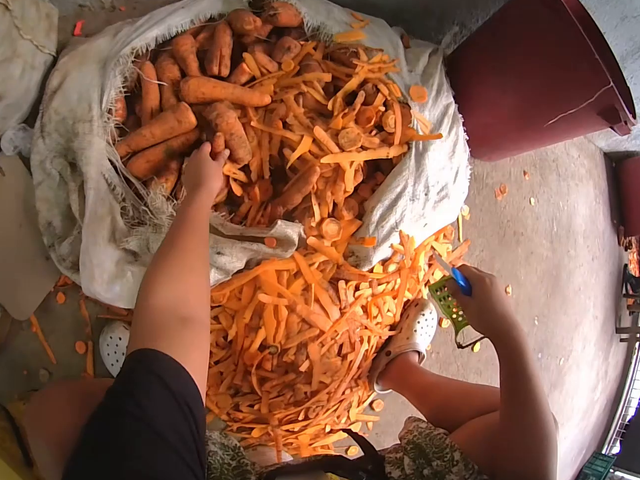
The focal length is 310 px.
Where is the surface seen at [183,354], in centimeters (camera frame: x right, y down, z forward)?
(-11.6, 10.0, 23.4)

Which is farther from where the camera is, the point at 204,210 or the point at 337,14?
the point at 337,14

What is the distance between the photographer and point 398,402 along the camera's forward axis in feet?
2.361

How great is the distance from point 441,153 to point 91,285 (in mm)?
699

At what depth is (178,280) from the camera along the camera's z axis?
0.285m

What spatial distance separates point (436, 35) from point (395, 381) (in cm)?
101.5

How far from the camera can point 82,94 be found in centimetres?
40.8

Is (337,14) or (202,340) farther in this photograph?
(337,14)

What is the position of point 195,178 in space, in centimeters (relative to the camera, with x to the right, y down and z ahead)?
(-18.7, -9.2, 43.0)

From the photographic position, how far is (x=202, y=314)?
0.290 m

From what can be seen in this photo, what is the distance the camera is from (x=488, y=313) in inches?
12.57

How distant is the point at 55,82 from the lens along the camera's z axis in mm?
393

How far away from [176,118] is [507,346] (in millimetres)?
592

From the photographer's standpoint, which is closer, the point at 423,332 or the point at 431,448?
the point at 431,448

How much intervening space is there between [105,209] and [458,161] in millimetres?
714

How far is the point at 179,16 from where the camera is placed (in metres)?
0.459

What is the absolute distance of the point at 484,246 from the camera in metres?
0.833

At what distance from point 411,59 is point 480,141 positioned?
34.3 centimetres

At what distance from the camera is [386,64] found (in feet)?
1.713

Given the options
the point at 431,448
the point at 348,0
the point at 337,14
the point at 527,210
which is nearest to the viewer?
the point at 431,448

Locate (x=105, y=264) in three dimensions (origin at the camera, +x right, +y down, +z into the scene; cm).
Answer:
(-38.8, 4.6, 45.8)

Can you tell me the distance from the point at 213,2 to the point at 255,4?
0.094 meters

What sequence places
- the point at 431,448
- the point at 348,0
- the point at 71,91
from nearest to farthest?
the point at 431,448
the point at 71,91
the point at 348,0
